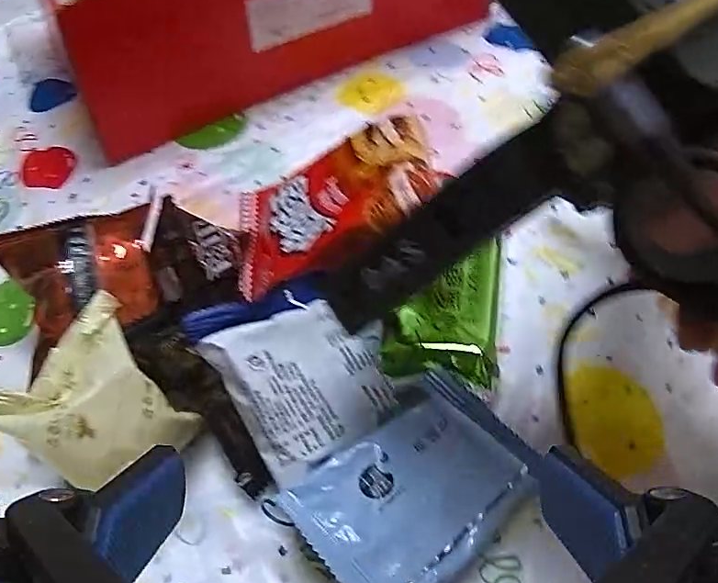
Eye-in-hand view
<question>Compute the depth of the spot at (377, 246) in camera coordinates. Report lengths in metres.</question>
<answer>0.191 metres</answer>
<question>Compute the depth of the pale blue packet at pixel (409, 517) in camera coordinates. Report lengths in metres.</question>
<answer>0.216 metres</answer>
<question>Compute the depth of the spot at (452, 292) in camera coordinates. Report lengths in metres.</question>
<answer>0.278 metres</answer>
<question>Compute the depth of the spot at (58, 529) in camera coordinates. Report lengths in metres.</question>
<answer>0.085 metres</answer>
